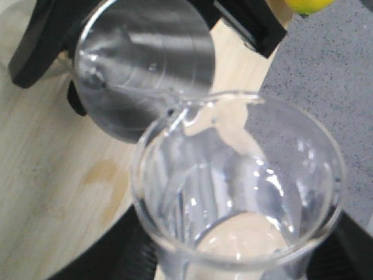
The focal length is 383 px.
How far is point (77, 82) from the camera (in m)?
0.119
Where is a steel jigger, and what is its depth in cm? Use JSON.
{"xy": [145, 61], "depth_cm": 13.6}
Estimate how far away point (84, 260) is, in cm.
7.6
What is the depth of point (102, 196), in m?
0.276
